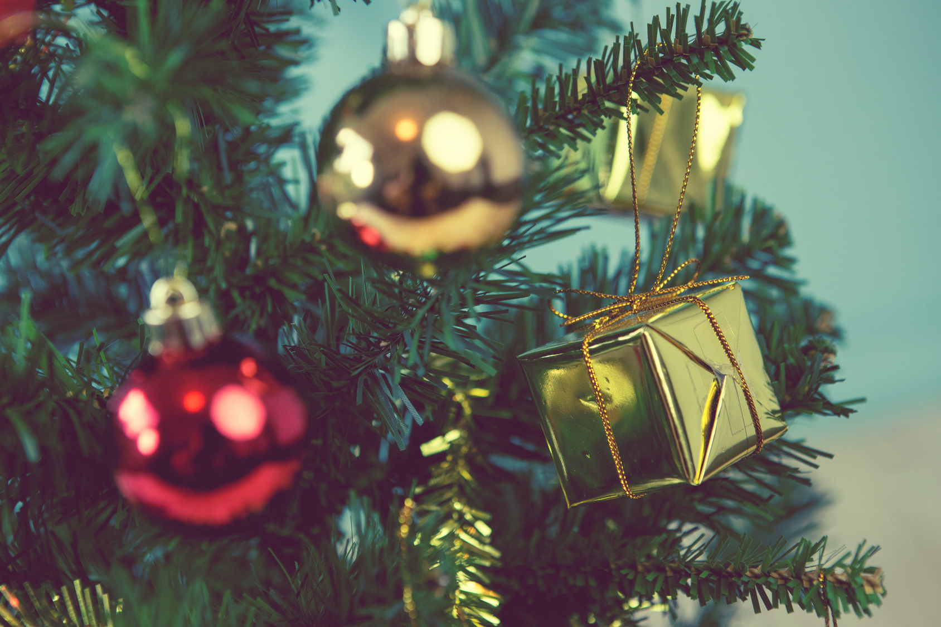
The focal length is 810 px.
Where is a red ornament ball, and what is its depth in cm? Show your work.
Location: (208, 433)
Opposite edges: (116, 469), (300, 399)
Span in the image = sqrt((300 - 116)^2 + (469 - 399)^2) = 197 px
Physical span: about 3.8 cm
Distance from the camera = focal length * physical span / span in the image = 810 * 3.8 / 197 = 15.6 cm
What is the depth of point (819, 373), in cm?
21.9
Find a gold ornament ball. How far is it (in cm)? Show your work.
Location: (421, 166)
Opposite edges: (317, 151), (520, 181)
Span in the image = sqrt((520 - 317)^2 + (181 - 151)^2) = 205 px
Physical span: about 3.7 cm
Distance from the camera = focal length * physical span / span in the image = 810 * 3.7 / 205 = 14.6 cm
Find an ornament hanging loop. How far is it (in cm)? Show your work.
Location: (179, 317)
Opposite edges: (159, 278), (195, 349)
Span in the image = sqrt((195 - 159)^2 + (349 - 278)^2) = 80 px
Physical span: about 1.6 cm
Distance from the camera = focal length * physical span / span in the image = 810 * 1.6 / 80 = 16.2 cm
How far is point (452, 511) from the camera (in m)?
0.234
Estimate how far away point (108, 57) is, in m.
0.134
